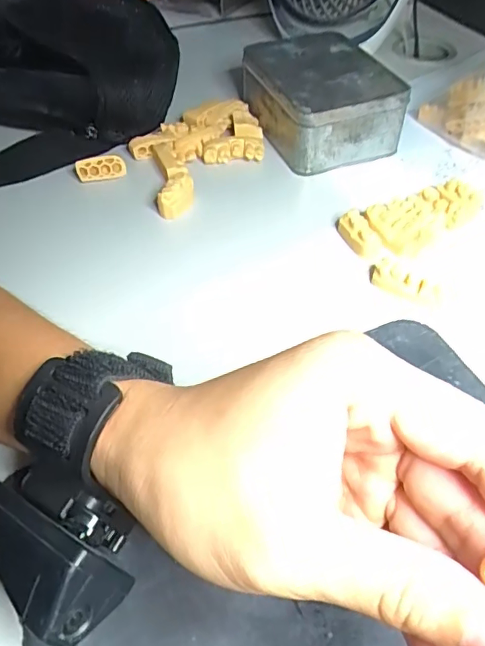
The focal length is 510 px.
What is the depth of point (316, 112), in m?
0.381
